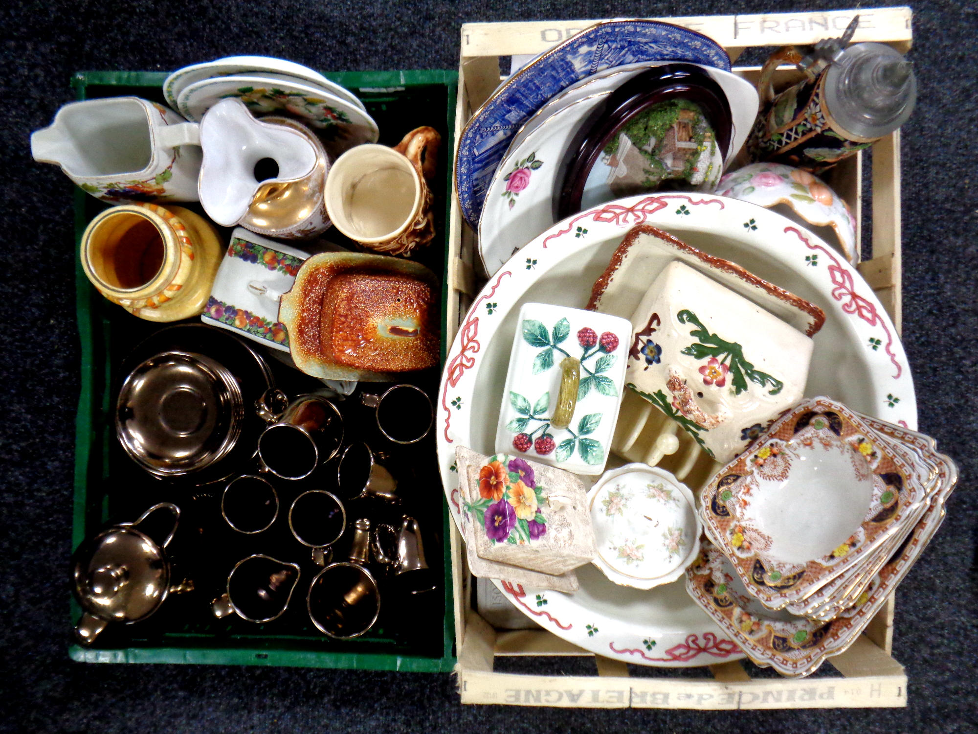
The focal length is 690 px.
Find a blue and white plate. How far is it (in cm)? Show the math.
Pixel: (554, 81)
Opposite edges: (455, 165), (679, 26)
Span in pixels = √((679 − 455)² + (165 − 26)²) = 264 px
Real span ≈ 19.6 cm
Depth = focal length × real span ÷ span in pixels = 690 × 19.6 ÷ 264 = 51.2 cm
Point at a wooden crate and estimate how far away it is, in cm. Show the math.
Pixel: (881, 276)
Opposite edges: (656, 706), (710, 16)
Span in pixels = √((710 − 656)² + (706 − 16)²) = 692 px
Real span ≈ 56.6 cm
Depth = focal length × real span ÷ span in pixels = 690 × 56.6 ÷ 692 = 56.4 cm
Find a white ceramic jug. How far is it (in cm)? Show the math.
Pixel: (122, 149)
Opposite edges: (34, 132), (198, 165)
Span in pixels = √((198 − 34)² + (165 − 132)²) = 167 px
Real span ≈ 15.0 cm
Depth = focal length × real span ÷ span in pixels = 690 × 15.0 ÷ 167 = 62.0 cm
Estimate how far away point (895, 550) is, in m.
0.487
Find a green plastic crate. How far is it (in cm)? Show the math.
Pixel: (103, 452)
Opposite edges: (226, 662), (328, 75)
Span in pixels = √((328 − 226)² + (662 − 75)²) = 596 px
Real span ≈ 58.6 cm
Depth = focal length × real span ÷ span in pixels = 690 × 58.6 ÷ 596 = 67.8 cm
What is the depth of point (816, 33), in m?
0.570
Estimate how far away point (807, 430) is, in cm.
53.7
